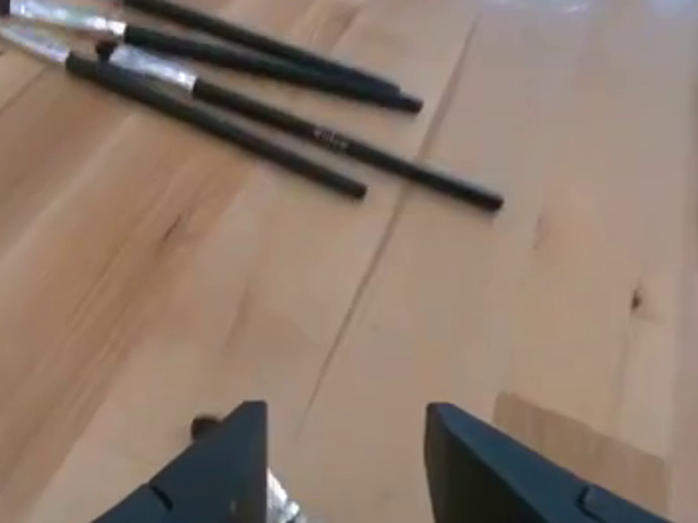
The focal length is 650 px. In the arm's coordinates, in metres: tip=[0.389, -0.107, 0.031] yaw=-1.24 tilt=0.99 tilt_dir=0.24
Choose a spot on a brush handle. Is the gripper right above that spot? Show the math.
Brush handle: at (92, 70)
Going straight down, the gripper lands at: (315, 516)
Offset right in the picture ≈ -0.071 m
Offset up in the picture ≈ 0.137 m
Picture right, in the arm's axes = (cos(yaw), sin(yaw)) = (cos(-1.24), sin(-1.24)) = (0.325, -0.946)
Picture up, in the arm's axes = (-sin(yaw), cos(yaw)) = (0.946, 0.325)
Move = offset right × picture right + offset up × picture up = -0.071 × (0.325, -0.946) + 0.137 × (0.946, 0.325) = (0.107, 0.112) m
New position = tip + move = (0.389, -0.107) + (0.107, 0.112) = (0.496, 0.005) m
Length of the move = √(0.107² + 0.112²) = 0.155 m
Lined up (within 0.02 m)? 0.155 ≥ 0.02, so no
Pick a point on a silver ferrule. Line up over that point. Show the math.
Silver ferrule: at (285, 516)
Going straight down, the gripper lands at: (315, 516)
Offset right in the picture ≈ -0.007 m
Offset up in the picture ≈ -0.002 m
Picture right, in the arm's axes = (cos(yaw), sin(yaw)) = (cos(-1.24), sin(-1.24)) = (0.325, -0.946)
Picture up, in the arm's axes = (-sin(yaw), cos(yaw)) = (0.946, 0.325)
Move = offset right × picture right + offset up × picture up = -0.007 × (0.325, -0.946) + (-0.002) × (0.946, 0.325) = (-0.004, 0.006) m
New position = tip + move = (0.389, -0.107) + (-0.004, 0.006) = (0.385, -0.101) m
Length of the move = √((-0.004)² + 0.006²) = 0.007 m
Lined up to begin with (within 0.02 m)? 0.007 < 0.02, so yes
